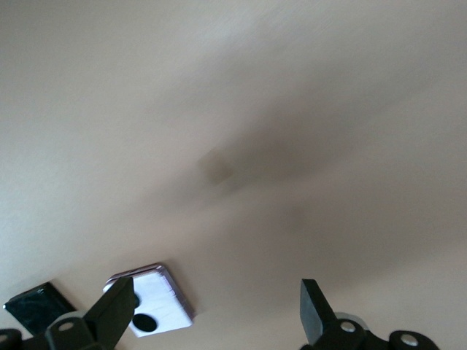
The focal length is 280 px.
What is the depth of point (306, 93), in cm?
22.8
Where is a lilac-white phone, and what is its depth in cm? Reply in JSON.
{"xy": [155, 299], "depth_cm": 31.1}
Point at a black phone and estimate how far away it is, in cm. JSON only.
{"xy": [36, 307], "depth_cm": 34.0}
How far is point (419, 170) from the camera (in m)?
0.246
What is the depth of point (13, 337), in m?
0.099
